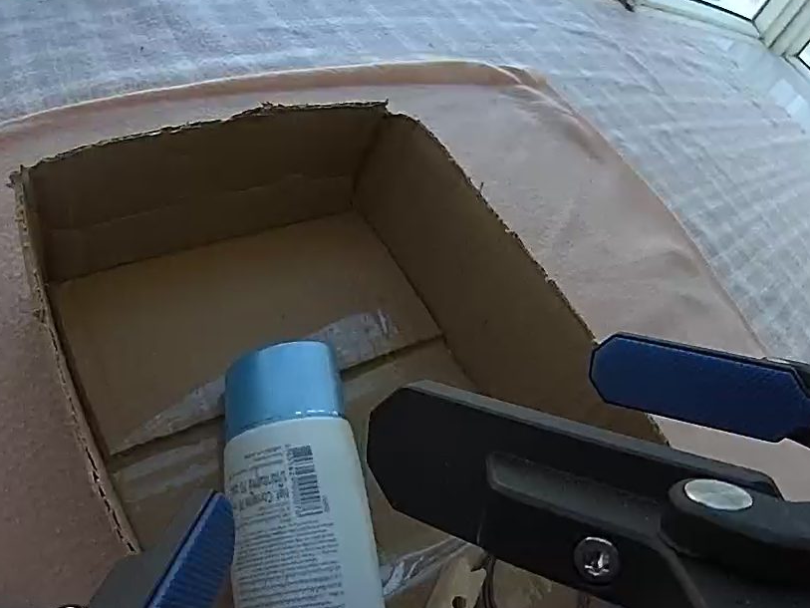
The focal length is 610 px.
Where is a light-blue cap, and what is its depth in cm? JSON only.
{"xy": [289, 380], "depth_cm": 20.1}
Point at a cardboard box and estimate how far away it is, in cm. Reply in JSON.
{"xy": [178, 250], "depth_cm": 24.9}
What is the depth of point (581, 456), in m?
0.069
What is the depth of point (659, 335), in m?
0.350
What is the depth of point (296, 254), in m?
0.272
